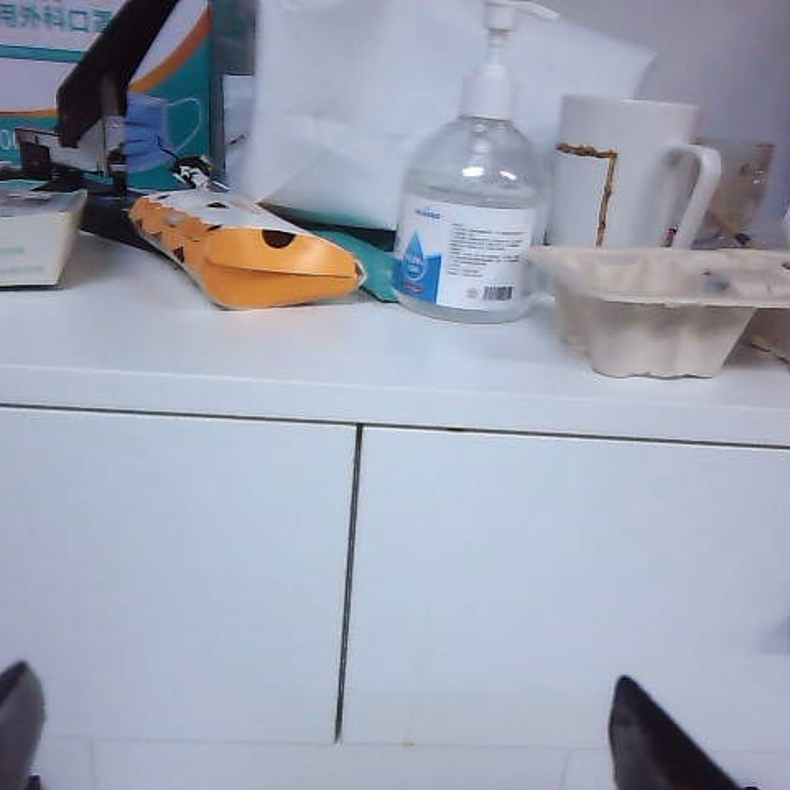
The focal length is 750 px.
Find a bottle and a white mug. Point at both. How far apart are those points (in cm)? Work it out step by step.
Bottle: at (476, 185), depth ~ 39.3 cm
White mug: at (622, 147), depth ~ 44.2 cm
Gap in the image plane ~ 9.8 cm
Depth gap = 44.2 - 39.3 = 4.9 cm
Straight-line distance = sqrt(gap in the image plane**2 + depth gap**2) = sqrt(9.8**2 + 4.9**2) = 11.0 cm
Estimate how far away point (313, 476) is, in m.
0.333
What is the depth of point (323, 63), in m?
0.484
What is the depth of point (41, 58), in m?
0.699
